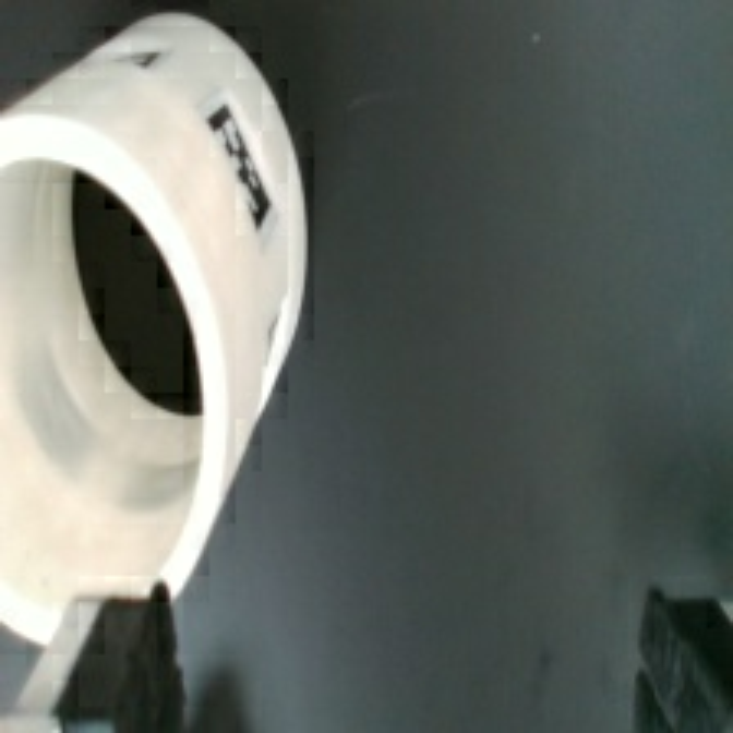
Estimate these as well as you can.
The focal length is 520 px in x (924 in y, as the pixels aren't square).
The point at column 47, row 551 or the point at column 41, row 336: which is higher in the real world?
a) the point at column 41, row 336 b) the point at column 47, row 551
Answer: b)
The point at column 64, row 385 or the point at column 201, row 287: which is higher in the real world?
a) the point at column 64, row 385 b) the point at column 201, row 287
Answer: b)
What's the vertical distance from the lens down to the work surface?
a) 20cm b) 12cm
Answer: a)
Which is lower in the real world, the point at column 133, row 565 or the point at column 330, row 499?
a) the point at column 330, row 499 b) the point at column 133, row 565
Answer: a)
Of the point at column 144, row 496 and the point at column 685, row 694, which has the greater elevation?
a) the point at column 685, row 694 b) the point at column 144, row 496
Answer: a)
